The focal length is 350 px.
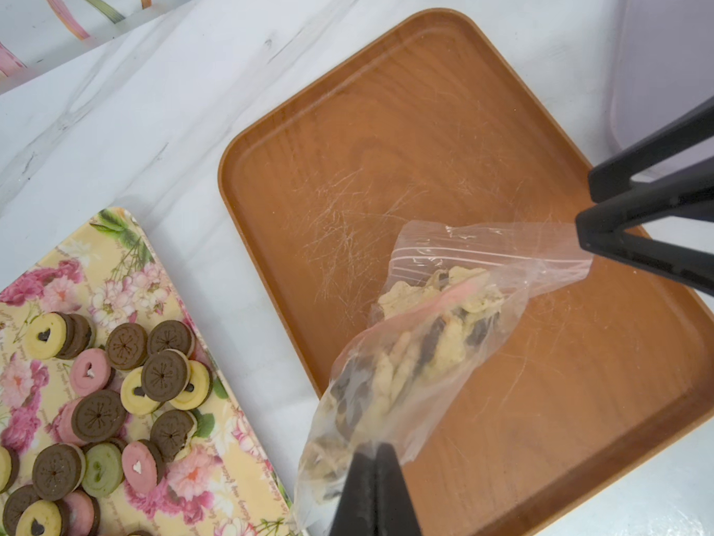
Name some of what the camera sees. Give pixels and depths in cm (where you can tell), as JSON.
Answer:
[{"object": "brown tray", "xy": [422, 124], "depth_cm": 25.3}, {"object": "clear ziploc bag", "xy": [422, 341]}]

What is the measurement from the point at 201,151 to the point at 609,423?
0.335 metres

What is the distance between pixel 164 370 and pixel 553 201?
276 mm

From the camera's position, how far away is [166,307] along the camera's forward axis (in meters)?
0.265

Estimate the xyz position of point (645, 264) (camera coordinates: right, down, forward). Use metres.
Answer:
(0.098, -0.001, 0.113)

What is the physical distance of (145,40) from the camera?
1.062 feet

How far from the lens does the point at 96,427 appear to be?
0.244 m

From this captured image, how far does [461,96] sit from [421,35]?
5.9cm

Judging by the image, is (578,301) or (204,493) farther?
(204,493)

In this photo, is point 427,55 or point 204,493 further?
point 427,55

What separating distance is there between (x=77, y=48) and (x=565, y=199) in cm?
45.2

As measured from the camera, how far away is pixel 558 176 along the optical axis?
0.227 meters

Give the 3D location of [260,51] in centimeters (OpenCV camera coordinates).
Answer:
(-7.9, -16.8, 29.6)

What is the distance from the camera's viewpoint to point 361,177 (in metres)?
0.254

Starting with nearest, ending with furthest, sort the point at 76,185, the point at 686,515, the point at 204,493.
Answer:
the point at 686,515 < the point at 204,493 < the point at 76,185

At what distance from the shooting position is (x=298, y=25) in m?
0.294

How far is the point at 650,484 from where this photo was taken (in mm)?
190

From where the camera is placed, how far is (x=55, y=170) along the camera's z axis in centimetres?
31.5
